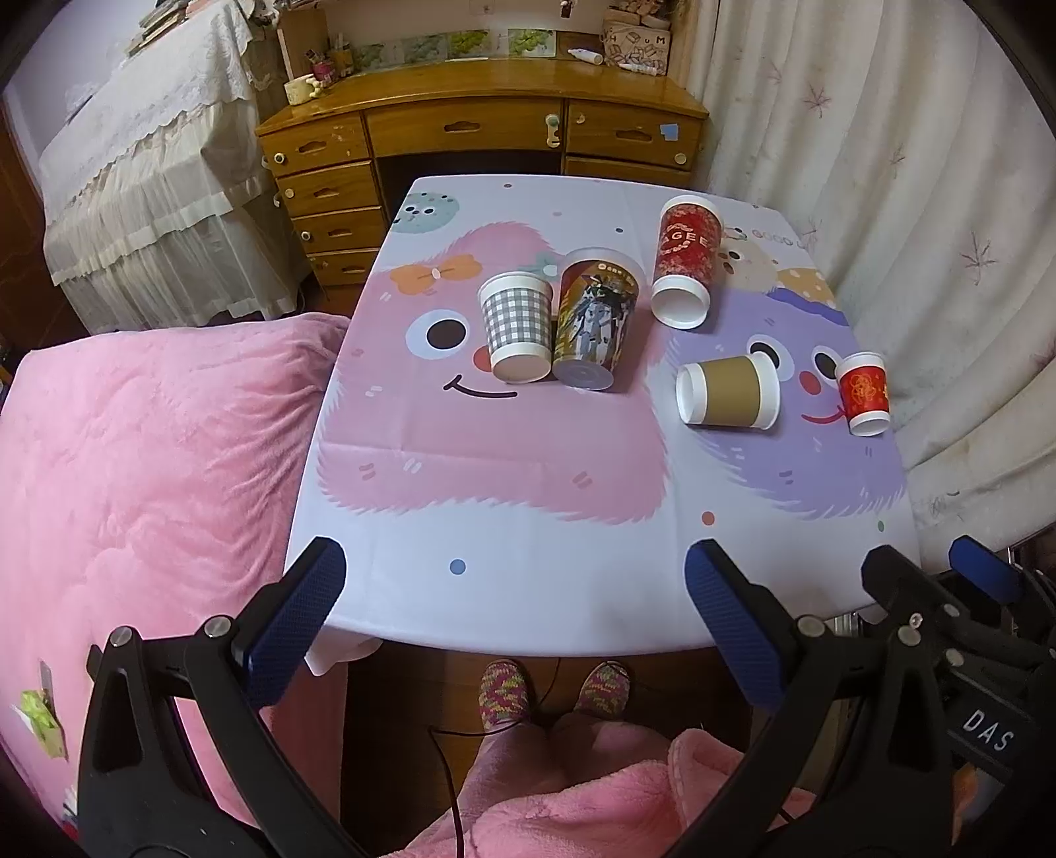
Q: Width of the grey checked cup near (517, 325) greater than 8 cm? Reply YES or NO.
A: NO.
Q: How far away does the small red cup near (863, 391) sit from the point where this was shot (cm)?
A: 32.4
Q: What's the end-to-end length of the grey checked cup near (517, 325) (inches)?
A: 4.2
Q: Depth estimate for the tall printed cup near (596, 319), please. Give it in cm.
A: 34.2
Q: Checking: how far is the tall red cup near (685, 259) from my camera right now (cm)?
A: 38.4
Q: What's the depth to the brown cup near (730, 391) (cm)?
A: 31.8
